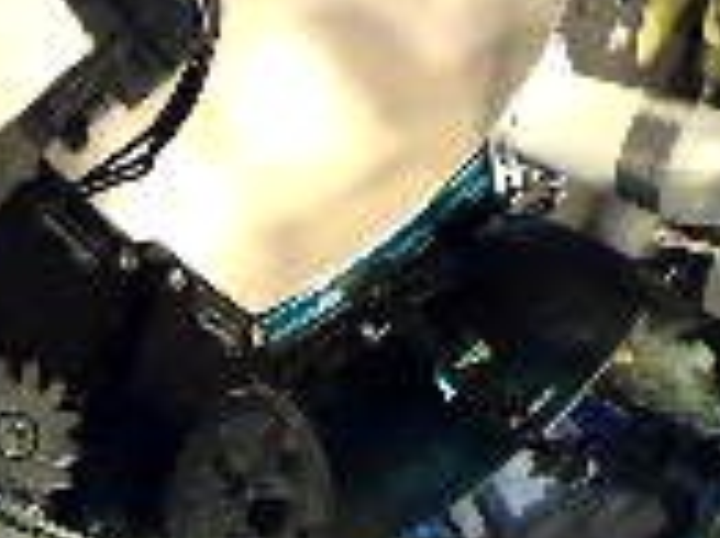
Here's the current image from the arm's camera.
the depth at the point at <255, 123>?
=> about 0.183 m
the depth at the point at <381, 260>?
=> about 0.414 m
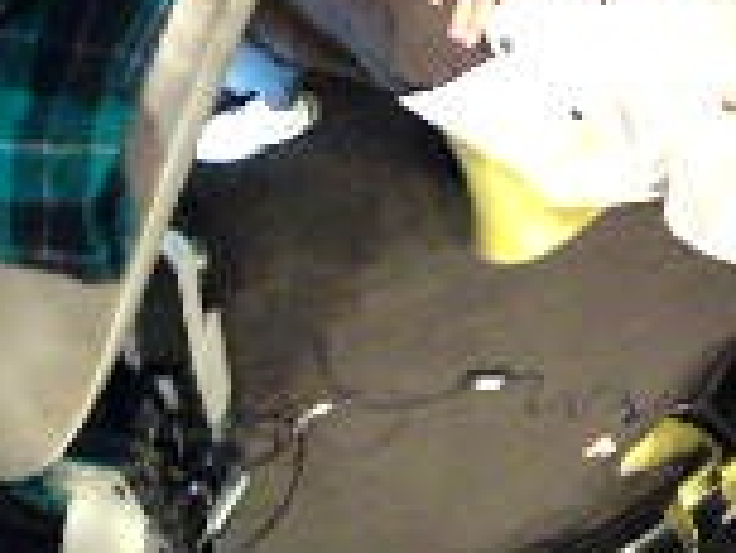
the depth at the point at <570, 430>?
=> about 1.490 m
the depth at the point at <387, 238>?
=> about 0.979 m
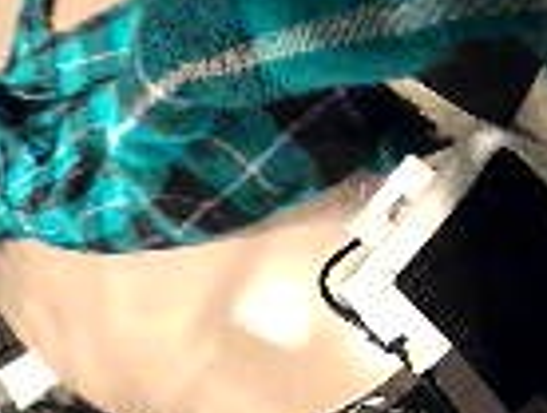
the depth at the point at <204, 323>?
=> about 0.244 m
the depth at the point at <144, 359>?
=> about 0.283 m
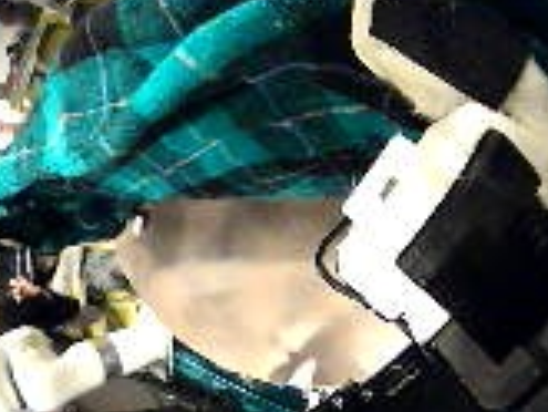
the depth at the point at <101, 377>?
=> about 0.338 m
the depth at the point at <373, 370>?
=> about 0.243 m
